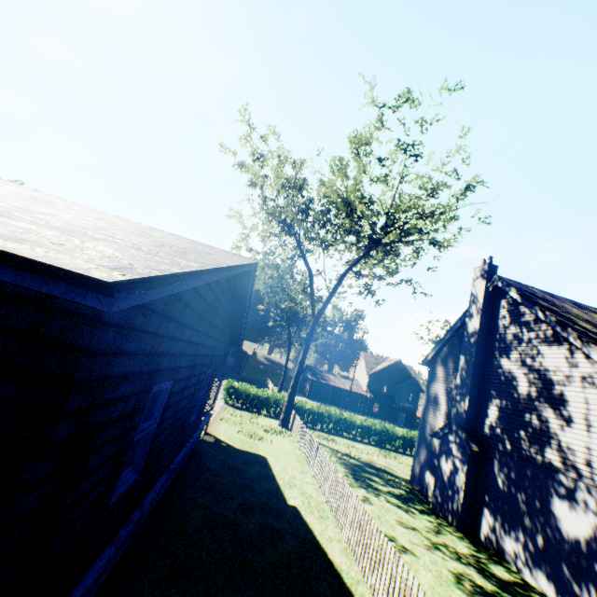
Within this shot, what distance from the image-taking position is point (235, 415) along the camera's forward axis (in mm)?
21391

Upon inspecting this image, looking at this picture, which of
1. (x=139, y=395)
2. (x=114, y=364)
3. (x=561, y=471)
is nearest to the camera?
(x=114, y=364)

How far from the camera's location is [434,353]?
1792cm

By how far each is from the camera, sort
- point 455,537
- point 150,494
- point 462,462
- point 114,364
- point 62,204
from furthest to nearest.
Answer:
point 462,462 → point 455,537 → point 150,494 → point 62,204 → point 114,364

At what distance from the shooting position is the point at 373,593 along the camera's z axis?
671 centimetres

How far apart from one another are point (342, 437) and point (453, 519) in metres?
13.5

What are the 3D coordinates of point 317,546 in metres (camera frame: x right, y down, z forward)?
(0.52, 6.75, 8.13)

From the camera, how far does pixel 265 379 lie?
66062 mm

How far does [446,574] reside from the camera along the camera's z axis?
861 centimetres

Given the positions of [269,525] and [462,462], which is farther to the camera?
[462,462]

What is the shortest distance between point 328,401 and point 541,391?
1730 inches

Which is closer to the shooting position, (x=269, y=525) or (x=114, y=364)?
(x=114, y=364)

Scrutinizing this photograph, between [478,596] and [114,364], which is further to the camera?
[478,596]

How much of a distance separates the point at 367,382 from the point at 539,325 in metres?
44.4

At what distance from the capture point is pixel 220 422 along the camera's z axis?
18.5m

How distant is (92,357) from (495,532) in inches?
595

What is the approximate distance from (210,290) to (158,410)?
2.38 metres

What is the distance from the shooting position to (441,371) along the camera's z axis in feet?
56.8

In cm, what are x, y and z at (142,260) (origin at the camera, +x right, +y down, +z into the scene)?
(-106, -26, 202)

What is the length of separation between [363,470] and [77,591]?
16.0m

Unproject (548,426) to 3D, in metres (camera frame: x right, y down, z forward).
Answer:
(8.80, 4.51, 10.48)

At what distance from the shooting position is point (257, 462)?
43.7 ft

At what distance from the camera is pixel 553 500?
31.6 feet
